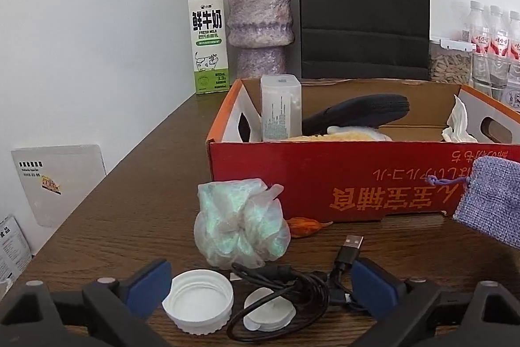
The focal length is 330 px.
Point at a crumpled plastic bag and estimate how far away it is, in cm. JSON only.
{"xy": [241, 228], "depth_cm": 19.2}
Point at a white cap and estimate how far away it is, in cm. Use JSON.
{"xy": [198, 301], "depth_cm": 17.7}
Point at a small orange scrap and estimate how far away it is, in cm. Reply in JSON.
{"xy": [307, 226], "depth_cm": 24.4}
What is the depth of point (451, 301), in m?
0.08
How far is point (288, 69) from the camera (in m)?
0.68
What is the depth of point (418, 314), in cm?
7.4
